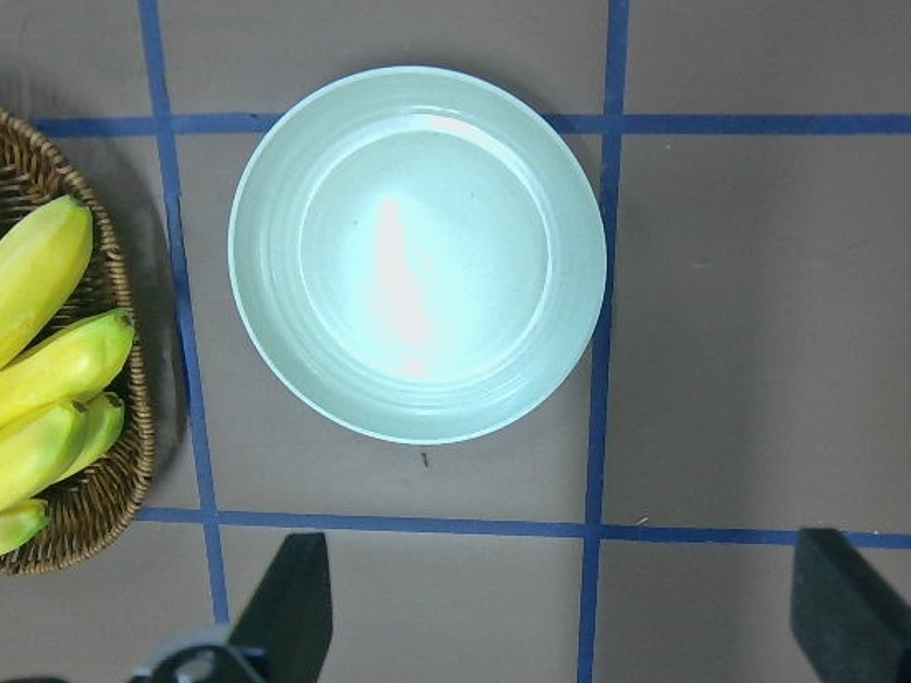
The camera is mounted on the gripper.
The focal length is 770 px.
Can the hand, opened 40 cm, get around the plate at column 419, row 237?
=> yes
Give me the range from the camera to the plate at column 419, row 237. Round it.
=> 42 cm
